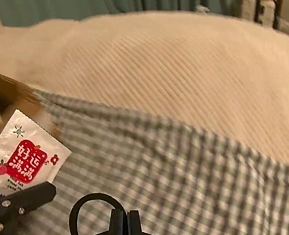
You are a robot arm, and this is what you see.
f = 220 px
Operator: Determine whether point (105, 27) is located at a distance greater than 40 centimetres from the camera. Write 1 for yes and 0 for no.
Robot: 1
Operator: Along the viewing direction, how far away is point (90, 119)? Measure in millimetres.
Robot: Approximately 403 millimetres
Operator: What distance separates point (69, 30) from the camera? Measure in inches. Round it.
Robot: Approximately 23 inches
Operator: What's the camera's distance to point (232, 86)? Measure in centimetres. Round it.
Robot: Approximately 37 centimetres
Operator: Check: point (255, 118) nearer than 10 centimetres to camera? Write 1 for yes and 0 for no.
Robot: 0
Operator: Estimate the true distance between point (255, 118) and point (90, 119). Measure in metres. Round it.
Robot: Approximately 0.30 metres
